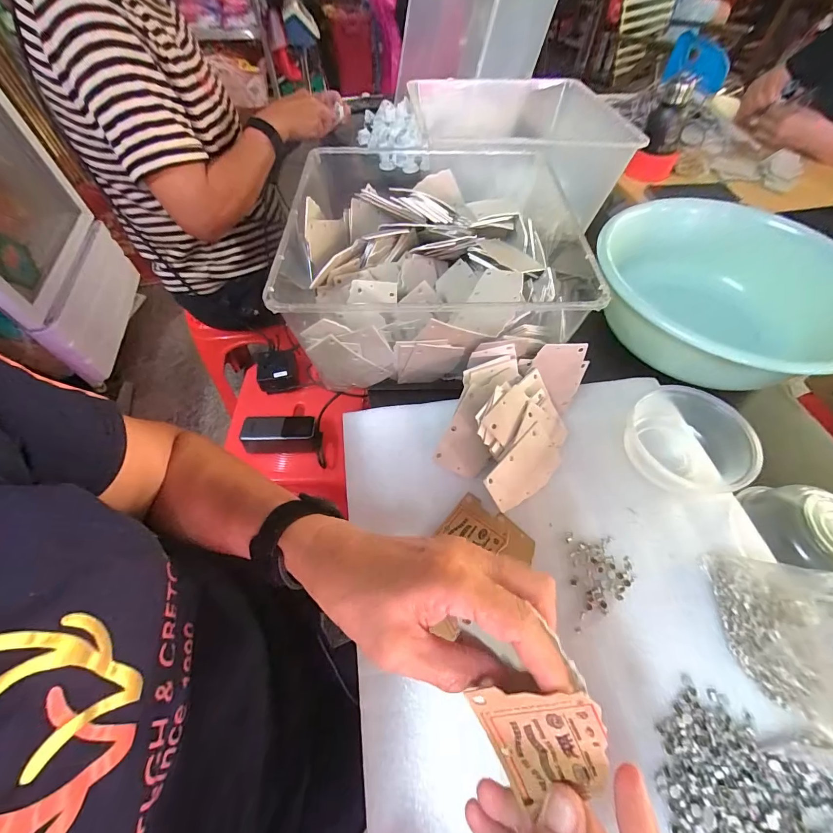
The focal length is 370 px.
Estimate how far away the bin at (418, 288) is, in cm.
44.1
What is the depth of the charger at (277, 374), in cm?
76.9
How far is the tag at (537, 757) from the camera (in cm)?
17.6
